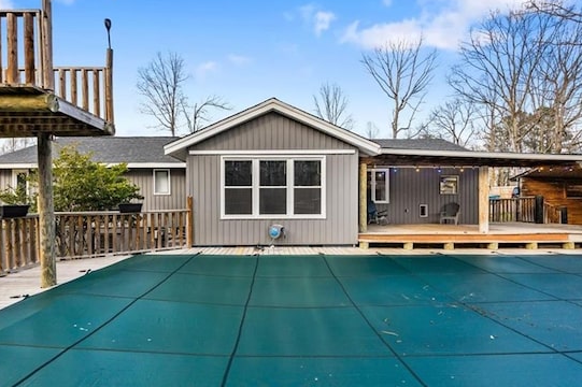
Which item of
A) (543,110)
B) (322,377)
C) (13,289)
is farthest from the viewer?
(543,110)

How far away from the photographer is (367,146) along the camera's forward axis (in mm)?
8779

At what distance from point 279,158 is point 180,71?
19.6m

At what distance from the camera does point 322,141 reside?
896 centimetres

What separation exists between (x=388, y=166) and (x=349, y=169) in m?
2.43

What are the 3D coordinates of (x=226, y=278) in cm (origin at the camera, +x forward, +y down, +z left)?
(572, 142, 108)

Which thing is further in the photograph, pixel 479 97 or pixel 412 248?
pixel 479 97

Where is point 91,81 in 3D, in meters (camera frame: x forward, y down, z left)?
(5.13, -1.67, 2.97)

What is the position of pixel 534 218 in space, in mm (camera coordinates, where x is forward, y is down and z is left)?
(12854, 915, -8601)

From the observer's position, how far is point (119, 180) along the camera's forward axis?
1116cm

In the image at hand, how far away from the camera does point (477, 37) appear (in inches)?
908

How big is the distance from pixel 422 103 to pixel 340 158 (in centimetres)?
1815

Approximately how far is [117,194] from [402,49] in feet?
71.5

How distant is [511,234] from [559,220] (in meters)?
5.00

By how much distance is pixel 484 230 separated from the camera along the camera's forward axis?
922cm

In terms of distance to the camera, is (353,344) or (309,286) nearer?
(353,344)

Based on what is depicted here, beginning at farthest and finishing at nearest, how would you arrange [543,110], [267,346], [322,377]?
[543,110]
[267,346]
[322,377]

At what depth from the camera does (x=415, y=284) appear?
5.60 meters

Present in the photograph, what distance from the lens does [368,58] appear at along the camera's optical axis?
2472cm

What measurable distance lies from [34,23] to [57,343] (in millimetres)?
3488

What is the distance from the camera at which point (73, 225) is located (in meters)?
7.16

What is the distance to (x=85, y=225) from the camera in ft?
24.7

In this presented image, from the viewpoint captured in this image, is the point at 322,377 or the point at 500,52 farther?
the point at 500,52
